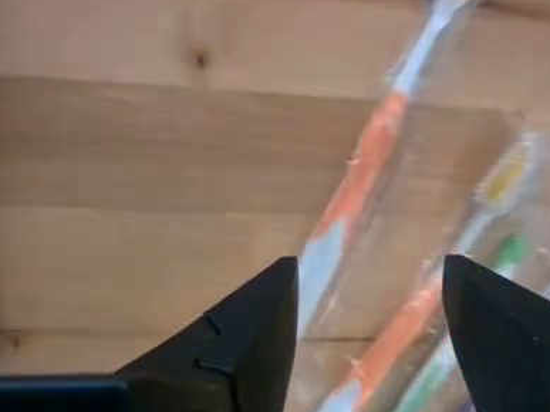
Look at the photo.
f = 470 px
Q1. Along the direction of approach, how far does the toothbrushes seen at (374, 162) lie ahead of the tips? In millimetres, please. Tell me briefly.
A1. Around 76 millimeters to go.

